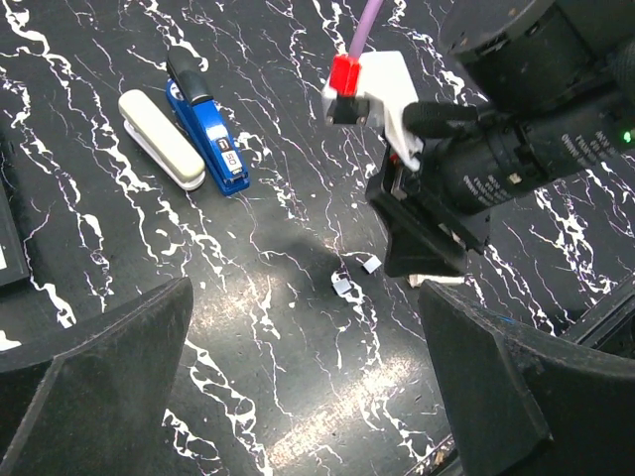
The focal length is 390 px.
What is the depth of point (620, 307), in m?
0.484
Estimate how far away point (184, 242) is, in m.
0.392
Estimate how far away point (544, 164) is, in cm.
21.4
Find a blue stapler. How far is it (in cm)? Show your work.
Position in the image: (189, 91)
Edge pixels: (168, 52), (236, 192)
Size in the image = sqrt((236 - 168)^2 + (192 - 52)^2) = 156 px
True size: about 15.5 cm
Distance = focal length * true size / size in the image = 390 * 15.5 / 156 = 38.8 cm
